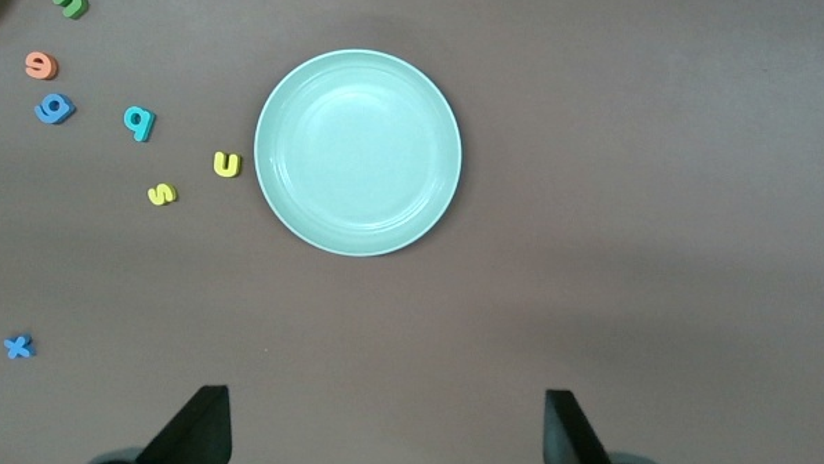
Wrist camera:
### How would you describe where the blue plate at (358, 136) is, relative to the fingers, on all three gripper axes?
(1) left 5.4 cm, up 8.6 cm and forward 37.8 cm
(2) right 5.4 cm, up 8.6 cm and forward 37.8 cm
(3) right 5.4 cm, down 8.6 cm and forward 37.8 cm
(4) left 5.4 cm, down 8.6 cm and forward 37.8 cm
1

